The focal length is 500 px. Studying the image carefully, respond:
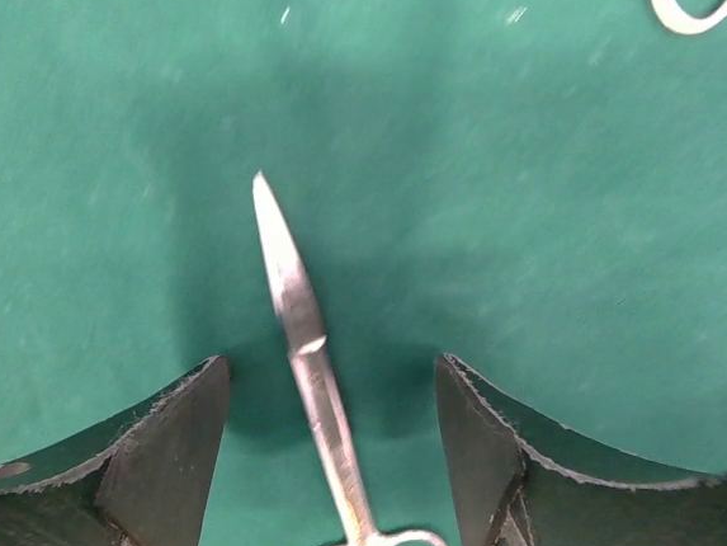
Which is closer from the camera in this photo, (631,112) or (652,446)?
(631,112)

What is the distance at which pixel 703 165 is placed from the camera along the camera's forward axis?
140 mm

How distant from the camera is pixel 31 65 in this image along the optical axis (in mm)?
123

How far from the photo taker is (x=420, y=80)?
0.425ft

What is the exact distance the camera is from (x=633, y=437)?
0.167 metres

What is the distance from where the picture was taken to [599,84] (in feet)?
0.434

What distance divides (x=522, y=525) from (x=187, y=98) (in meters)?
0.121

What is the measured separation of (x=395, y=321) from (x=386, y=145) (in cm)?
5.2

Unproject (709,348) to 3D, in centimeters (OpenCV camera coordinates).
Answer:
(11.2, 2.4, 15.8)

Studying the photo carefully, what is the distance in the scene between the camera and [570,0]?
126mm

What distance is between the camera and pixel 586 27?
0.128 meters

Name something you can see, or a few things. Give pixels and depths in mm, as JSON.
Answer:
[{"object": "scissors", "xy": [307, 352], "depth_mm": 147}]

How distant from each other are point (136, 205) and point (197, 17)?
0.051 meters

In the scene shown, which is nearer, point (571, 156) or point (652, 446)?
point (571, 156)

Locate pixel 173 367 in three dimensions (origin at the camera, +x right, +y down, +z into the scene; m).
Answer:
(-0.059, 0.029, 0.151)

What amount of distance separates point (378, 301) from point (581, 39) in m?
0.089

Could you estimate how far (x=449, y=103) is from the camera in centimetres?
13.2

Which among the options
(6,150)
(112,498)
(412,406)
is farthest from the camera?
(412,406)
